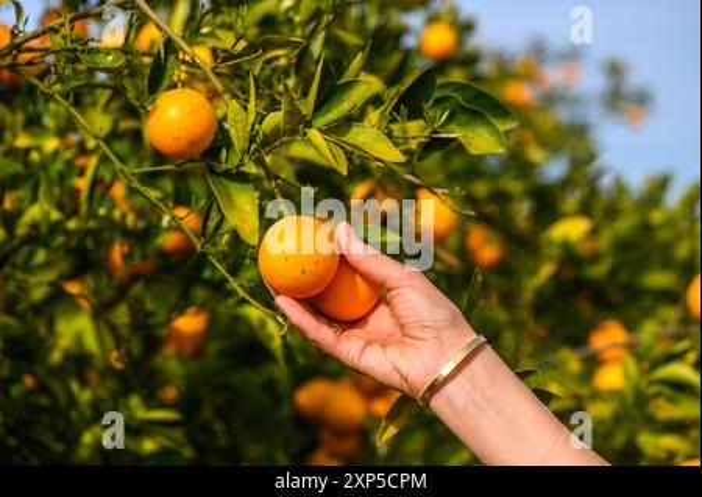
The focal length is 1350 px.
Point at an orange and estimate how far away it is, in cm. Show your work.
Position in the image: (298, 256)
Endpoints: (290, 296), (306, 217)
Apparent size = √((306 - 290)² + (296 - 217)²) = 81 px
True size ≈ 6.7 cm
Distance = focal length · true size / apparent size = 1350 · 6.7 / 81 = 111.7 cm
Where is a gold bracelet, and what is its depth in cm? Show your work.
Position in the image: (450, 368)
Endpoints: (420, 404), (482, 335)
Apparent size = √((482 - 420)² + (404 - 335)²) = 93 px
True size ≈ 7.6 cm
Distance = focal length · true size / apparent size = 1350 · 7.6 / 93 = 110.3 cm
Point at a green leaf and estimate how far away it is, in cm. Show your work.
Position in the image: (365, 140)
Endpoints: (326, 128), (404, 158)
Apparent size = √((404 - 326)² + (158 - 128)²) = 84 px
True size ≈ 6.8 cm
Distance = focal length · true size / apparent size = 1350 · 6.8 / 84 = 109.3 cm
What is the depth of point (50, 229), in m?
1.42
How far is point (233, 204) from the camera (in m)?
1.12
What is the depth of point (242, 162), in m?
1.11
